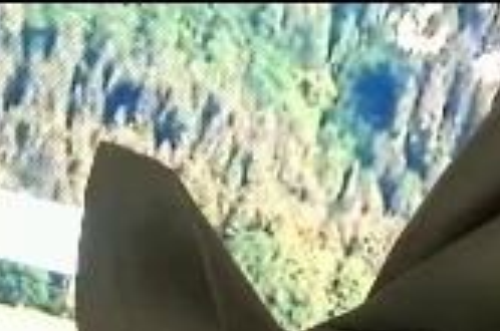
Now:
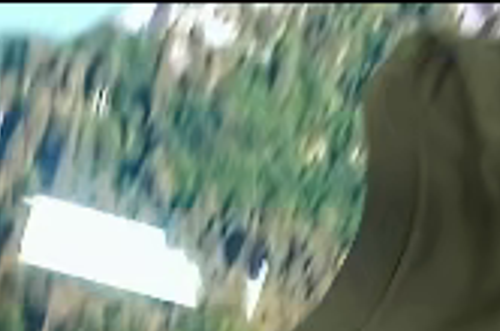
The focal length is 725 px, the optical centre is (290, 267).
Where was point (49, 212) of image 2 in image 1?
out of view
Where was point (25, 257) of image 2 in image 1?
out of view
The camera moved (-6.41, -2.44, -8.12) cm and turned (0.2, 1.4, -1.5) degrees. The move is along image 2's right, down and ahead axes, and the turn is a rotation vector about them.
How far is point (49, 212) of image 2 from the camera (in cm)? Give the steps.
Same point in image 1: out of view, so can't triangulate
Estimated depth ≈ 34.2 cm
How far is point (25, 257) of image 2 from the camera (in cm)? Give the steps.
Same point in image 1: out of view, so can't triangulate
Estimated depth ≈ 34.6 cm
